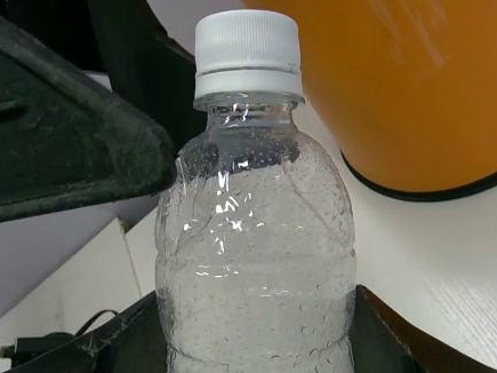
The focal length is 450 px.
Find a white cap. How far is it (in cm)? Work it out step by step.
Location: (246, 48)
Edge pixels: (195, 54), (299, 52)
Size in the image = √((299 − 195)² + (54 − 52)²) = 104 px
Physical size ≈ 2.9 cm
Depth = focal length × physical size ÷ size in the image = 450 × 2.9 ÷ 104 = 12.5 cm
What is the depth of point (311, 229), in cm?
11.8
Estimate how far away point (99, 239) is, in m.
0.669
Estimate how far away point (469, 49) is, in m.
0.280
